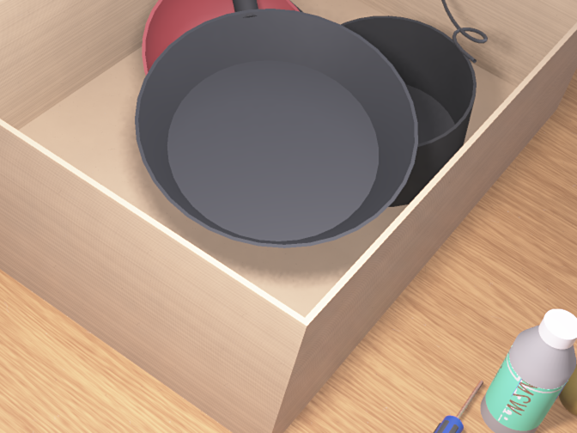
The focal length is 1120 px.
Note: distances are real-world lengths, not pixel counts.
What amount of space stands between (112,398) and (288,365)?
0.175 metres

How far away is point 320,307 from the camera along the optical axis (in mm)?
793

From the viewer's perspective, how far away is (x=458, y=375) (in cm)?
99.4

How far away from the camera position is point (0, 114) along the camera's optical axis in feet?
3.459

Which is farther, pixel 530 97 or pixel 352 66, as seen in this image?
pixel 530 97

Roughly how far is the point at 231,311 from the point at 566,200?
1.647 feet

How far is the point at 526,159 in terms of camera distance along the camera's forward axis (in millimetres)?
1218

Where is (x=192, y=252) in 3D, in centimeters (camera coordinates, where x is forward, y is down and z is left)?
(80.7, 2.6, 6.9)

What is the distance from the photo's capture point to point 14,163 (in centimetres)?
87.6

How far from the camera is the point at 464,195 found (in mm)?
1056

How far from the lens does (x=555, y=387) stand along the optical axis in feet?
2.964

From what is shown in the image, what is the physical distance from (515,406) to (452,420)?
5.4 cm

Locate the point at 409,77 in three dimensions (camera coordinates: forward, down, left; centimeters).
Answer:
(117.8, -14.6, -12.7)

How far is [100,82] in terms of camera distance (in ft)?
3.827

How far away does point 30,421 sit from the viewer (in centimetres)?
88.0

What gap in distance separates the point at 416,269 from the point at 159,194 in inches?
10.01

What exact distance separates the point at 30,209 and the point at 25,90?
0.210 metres

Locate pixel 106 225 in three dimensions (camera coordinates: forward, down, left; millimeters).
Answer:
(850, 7, 138)

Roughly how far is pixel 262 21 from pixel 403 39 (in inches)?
7.67
